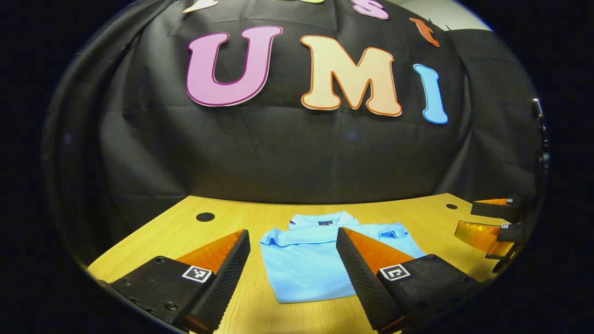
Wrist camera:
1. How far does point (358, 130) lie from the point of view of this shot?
Roughly 47.6 centimetres.
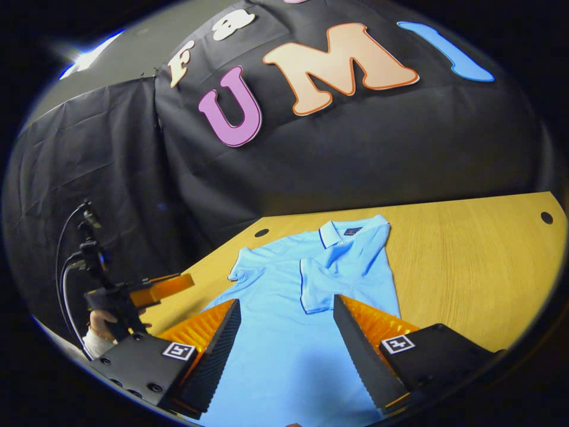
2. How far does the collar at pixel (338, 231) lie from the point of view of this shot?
Roughly 47.6 centimetres.
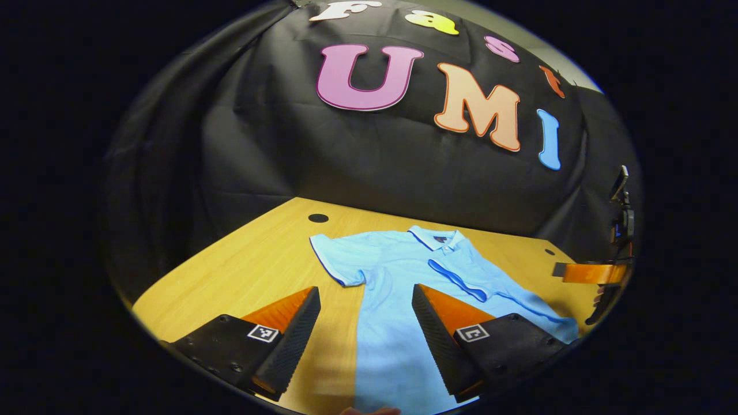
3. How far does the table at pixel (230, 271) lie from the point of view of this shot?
Roughly 21.3 centimetres.
